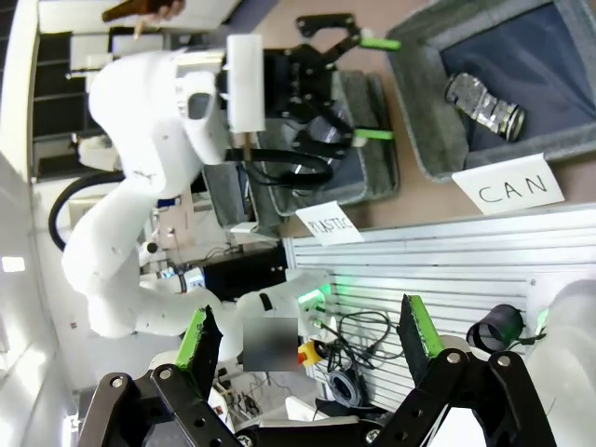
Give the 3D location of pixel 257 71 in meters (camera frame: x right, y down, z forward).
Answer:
(-0.031, -0.120, 0.237)

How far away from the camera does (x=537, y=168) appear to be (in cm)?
29.8

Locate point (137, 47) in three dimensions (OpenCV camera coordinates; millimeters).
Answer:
(-1937, -2183, 3359)

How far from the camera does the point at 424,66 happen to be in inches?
17.46

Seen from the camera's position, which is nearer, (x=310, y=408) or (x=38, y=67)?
(x=310, y=408)

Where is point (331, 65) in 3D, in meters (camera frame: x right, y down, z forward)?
(0.034, -0.166, 0.317)

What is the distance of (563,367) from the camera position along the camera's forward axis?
250mm

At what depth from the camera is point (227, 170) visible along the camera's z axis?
1.048 m

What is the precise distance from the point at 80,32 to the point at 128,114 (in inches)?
197.24

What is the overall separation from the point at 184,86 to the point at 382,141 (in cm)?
35.2

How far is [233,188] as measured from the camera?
1056 mm

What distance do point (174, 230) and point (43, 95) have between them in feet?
13.146

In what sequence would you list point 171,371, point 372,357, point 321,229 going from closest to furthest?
point 171,371 → point 321,229 → point 372,357

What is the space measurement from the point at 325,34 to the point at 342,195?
1.125ft

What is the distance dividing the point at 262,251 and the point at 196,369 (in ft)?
6.340

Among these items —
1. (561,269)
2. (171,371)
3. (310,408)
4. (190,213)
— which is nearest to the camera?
(171,371)

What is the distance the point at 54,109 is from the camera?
157.49 inches

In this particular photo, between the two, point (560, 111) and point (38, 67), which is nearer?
point (560, 111)

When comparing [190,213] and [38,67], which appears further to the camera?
[38,67]

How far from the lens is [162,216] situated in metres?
2.150

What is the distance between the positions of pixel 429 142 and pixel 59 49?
5518 millimetres

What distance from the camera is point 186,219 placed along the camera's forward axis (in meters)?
1.979

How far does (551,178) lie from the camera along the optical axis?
29.9 cm
